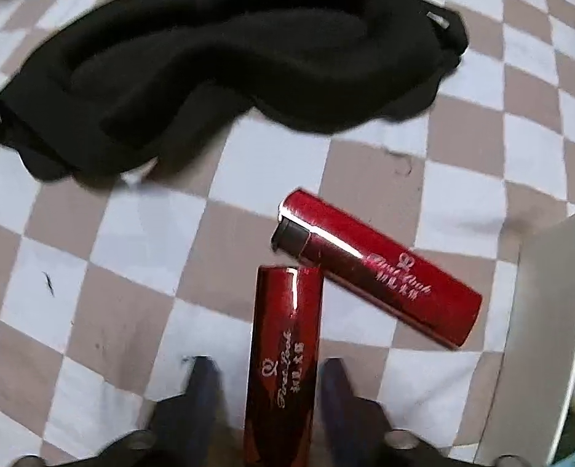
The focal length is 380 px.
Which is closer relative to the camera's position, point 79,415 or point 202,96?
point 79,415

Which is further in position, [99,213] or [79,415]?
[99,213]

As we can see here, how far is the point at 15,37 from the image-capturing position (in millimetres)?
172

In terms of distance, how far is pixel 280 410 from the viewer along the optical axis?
0.111m

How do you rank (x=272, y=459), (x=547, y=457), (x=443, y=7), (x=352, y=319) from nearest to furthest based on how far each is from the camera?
(x=547, y=457) < (x=272, y=459) < (x=352, y=319) < (x=443, y=7)

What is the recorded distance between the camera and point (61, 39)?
14.3cm

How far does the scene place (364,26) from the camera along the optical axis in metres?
0.151

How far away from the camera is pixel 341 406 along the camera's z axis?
3.74 inches

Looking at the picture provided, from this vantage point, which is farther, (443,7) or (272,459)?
(443,7)

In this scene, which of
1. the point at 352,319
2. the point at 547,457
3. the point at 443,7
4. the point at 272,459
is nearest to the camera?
the point at 547,457

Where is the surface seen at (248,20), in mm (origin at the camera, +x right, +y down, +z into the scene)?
(-17, -98, 154)

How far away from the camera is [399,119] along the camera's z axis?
0.151 metres

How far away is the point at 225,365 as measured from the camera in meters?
0.124

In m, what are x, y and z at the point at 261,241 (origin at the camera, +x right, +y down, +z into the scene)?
(-0.009, 0.003, 0.136)

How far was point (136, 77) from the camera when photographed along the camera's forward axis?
5.29 inches

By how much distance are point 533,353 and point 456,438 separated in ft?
0.142

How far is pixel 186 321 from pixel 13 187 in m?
0.107

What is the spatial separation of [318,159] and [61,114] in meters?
0.102

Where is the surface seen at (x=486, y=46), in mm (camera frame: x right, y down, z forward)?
(108, -104, 168)

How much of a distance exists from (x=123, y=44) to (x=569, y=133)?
0.229 m

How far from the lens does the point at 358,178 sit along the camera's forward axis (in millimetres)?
143

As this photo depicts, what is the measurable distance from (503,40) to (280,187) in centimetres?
16.0

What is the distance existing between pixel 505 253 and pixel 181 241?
0.423ft
